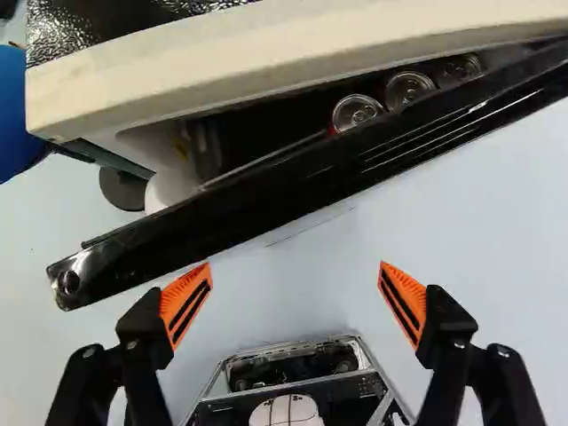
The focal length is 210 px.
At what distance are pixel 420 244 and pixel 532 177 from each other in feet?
2.040

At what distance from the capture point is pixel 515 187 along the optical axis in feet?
3.053

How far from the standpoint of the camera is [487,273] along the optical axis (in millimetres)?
903

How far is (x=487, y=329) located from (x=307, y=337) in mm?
767

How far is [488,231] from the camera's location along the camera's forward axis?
36.18 inches

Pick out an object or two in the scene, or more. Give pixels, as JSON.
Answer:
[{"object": "glossy black fridge door", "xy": [266, 204]}]

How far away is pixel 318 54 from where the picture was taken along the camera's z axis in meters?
0.136

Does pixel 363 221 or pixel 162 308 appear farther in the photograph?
pixel 363 221

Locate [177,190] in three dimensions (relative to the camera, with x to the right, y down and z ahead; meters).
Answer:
(-0.145, -0.042, 0.266)

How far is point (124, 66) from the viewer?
0.138 meters

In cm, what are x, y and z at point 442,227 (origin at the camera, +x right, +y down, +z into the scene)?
(65.4, 1.8, 92.3)

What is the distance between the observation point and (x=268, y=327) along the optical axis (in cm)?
88.3

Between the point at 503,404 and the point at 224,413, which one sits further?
the point at 224,413

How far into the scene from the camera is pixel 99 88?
0.137 meters

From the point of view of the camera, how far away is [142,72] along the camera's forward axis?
137 millimetres

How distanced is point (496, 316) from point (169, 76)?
1308 millimetres

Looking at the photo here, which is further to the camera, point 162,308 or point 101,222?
point 101,222

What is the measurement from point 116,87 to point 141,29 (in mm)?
48
